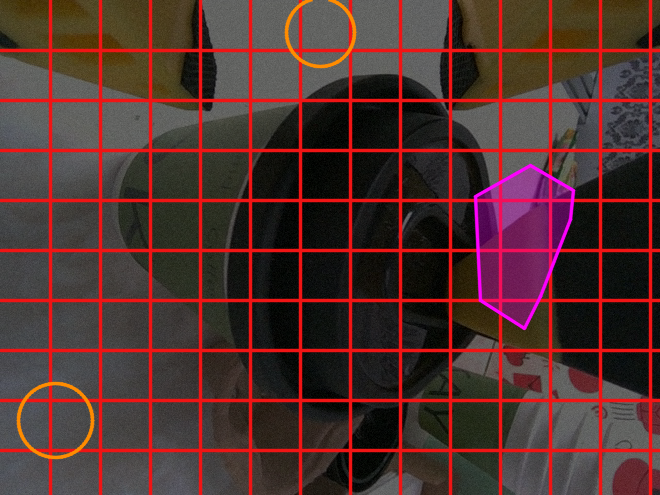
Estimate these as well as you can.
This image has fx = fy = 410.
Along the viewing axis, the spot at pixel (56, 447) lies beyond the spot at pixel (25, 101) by 3 cm.
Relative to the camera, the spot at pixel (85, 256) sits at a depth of 15 cm.
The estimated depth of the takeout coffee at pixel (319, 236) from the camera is 7 cm.
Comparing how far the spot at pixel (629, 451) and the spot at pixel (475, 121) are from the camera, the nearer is the spot at pixel (475, 121).
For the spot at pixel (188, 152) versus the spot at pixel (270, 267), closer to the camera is the spot at pixel (270, 267).
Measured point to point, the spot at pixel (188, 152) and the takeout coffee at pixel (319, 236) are 5 cm apart.
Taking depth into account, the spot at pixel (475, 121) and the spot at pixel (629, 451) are 39 cm apart.
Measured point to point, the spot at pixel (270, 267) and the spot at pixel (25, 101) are 12 cm apart.
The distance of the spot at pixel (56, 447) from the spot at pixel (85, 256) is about 8 cm.
